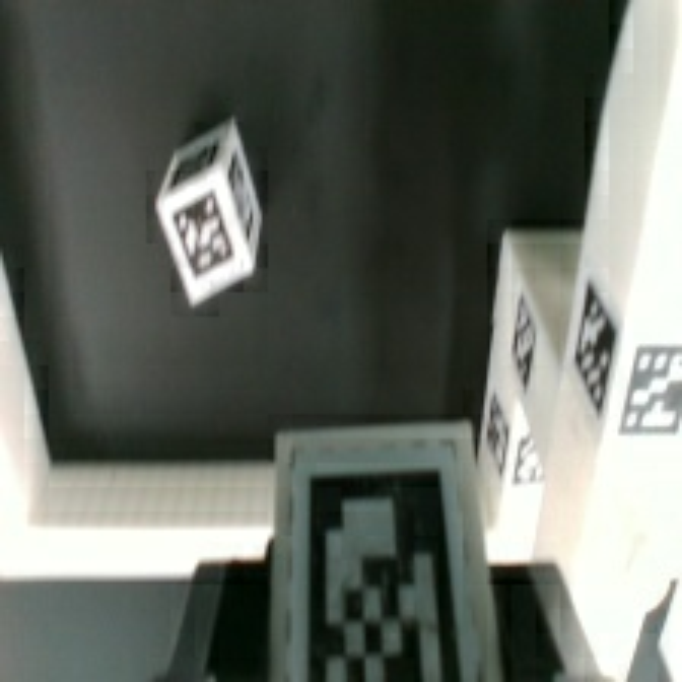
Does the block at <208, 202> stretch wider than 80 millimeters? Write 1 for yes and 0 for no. 0
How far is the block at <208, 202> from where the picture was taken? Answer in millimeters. approx. 202 millimeters
